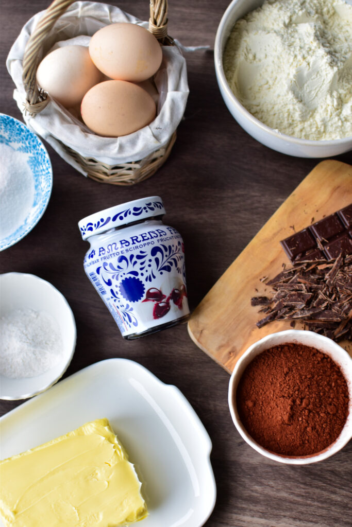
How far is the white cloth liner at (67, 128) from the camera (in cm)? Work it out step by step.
Edges: (97, 2), (97, 180)
Real span ~ 12.9 cm
Span in the image = 180 - 2 = 178 px
Focal length ~ 850 px
Depth = focal length * real span / span in the image = 850 * 12.9 / 178 = 61.6 cm
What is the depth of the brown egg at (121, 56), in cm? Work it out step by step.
Edges: (89, 52), (162, 52)
Real span ~ 5.1 cm
Span in the image = 162 - 89 = 73 px
Depth = focal length * real span / span in the image = 850 * 5.1 / 73 = 59.4 cm
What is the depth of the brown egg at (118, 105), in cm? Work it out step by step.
Edges: (80, 108), (156, 108)
Real span ~ 5.3 cm
Span in the image = 156 - 80 = 76 px
Depth = focal length * real span / span in the image = 850 * 5.3 / 76 = 59.3 cm
